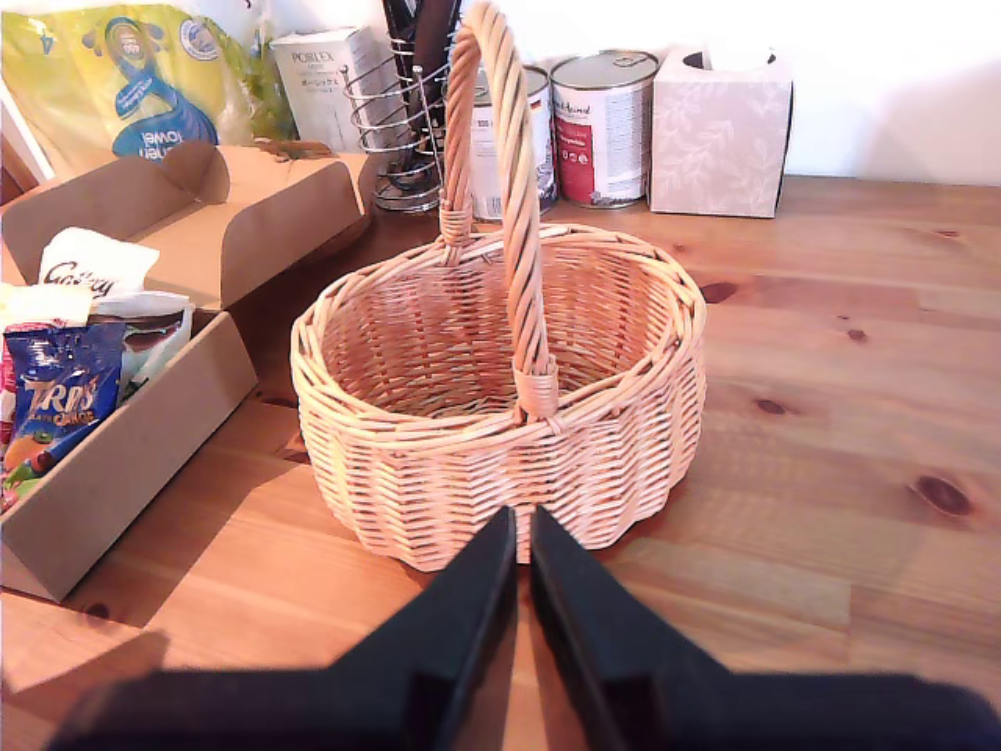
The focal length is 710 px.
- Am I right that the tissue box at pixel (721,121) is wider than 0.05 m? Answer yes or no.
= yes
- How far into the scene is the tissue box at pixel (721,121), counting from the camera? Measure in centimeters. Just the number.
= 60.8
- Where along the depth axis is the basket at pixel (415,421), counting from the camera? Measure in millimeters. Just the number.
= 301
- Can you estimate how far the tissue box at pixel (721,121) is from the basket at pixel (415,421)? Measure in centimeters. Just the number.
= 44.7
